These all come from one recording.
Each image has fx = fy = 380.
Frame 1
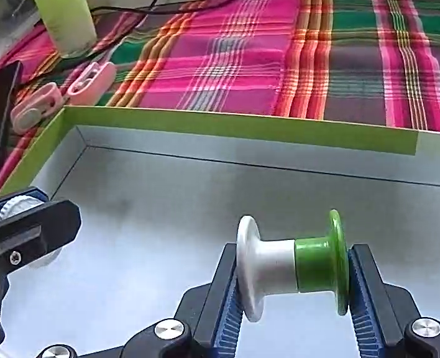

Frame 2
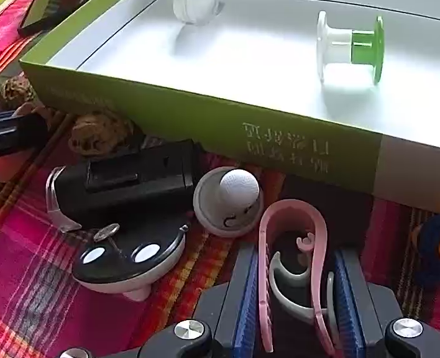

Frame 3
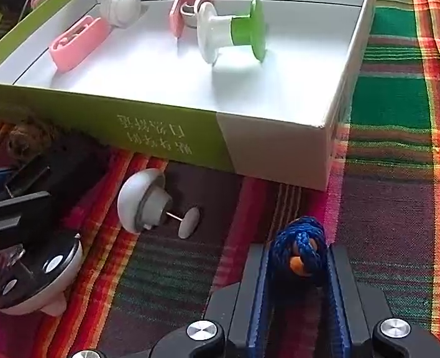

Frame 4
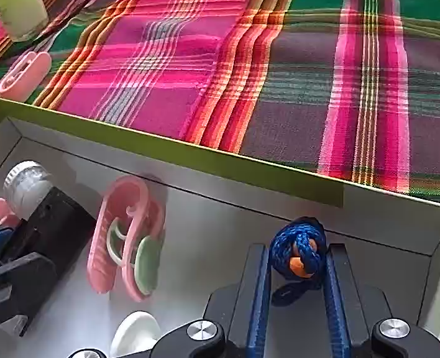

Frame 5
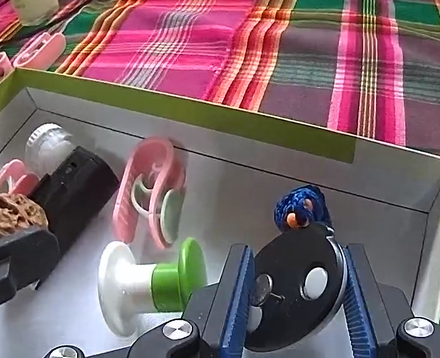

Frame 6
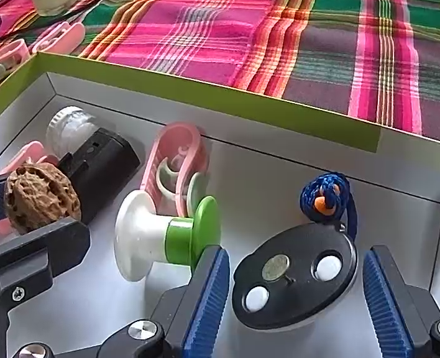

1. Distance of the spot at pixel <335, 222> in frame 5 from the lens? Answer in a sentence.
The camera is separated from the spot at pixel <335, 222> in frame 5 by 149 mm.
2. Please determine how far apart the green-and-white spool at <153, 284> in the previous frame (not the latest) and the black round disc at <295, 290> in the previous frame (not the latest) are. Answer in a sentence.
The distance separating the green-and-white spool at <153, 284> in the previous frame (not the latest) and the black round disc at <295, 290> in the previous frame (not the latest) is roughly 46 mm.
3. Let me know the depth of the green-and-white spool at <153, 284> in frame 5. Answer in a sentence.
The depth of the green-and-white spool at <153, 284> in frame 5 is 120 mm.
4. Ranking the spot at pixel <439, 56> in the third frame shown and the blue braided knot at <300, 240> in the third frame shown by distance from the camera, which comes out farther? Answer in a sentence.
Ranking the spot at pixel <439, 56> in the third frame shown and the blue braided knot at <300, 240> in the third frame shown by depth, the farther comes out as the spot at pixel <439, 56> in the third frame shown.
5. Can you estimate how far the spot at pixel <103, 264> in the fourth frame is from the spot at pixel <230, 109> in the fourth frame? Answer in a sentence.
In the real scene, the spot at pixel <230, 109> in the fourth frame and the spot at pixel <103, 264> in the fourth frame are separated by 98 mm, point to point.
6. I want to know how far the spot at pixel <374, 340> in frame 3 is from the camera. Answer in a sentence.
The spot at pixel <374, 340> in frame 3 appears at a camera distance of 74 mm.
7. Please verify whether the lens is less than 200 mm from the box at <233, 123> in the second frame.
Yep.
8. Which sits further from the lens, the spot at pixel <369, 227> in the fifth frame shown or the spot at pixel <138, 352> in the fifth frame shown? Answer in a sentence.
Of the pair the spot at pixel <138, 352> in the fifth frame shown and the spot at pixel <369, 227> in the fifth frame shown, the one farther out is the spot at pixel <369, 227> in the fifth frame shown.
